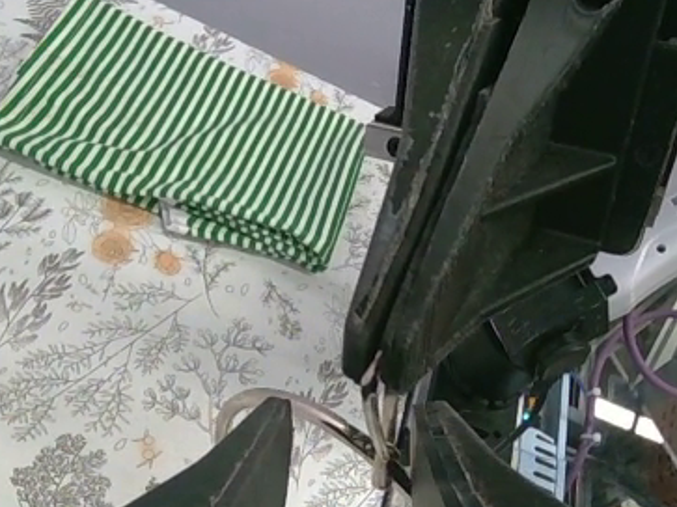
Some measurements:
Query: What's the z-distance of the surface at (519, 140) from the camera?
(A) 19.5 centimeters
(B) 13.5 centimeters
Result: B
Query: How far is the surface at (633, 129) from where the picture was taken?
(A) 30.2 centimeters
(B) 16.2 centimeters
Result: B
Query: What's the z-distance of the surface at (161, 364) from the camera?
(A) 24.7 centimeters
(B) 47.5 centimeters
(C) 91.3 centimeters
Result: B
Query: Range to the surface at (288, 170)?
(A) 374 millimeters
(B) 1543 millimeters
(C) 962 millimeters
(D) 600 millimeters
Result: D
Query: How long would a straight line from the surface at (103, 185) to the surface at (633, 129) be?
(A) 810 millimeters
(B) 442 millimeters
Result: B
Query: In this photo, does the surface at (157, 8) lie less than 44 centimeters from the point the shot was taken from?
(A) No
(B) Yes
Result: A
